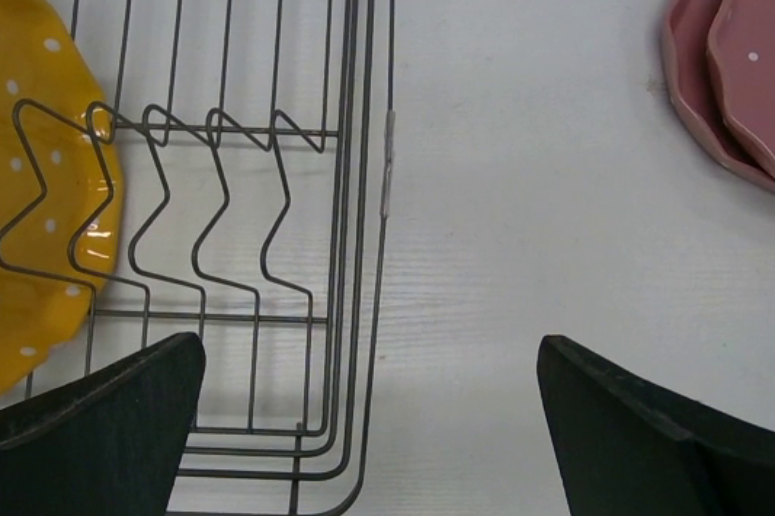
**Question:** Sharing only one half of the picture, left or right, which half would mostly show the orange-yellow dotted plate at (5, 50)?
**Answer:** left

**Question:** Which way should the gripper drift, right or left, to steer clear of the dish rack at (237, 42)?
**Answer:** right

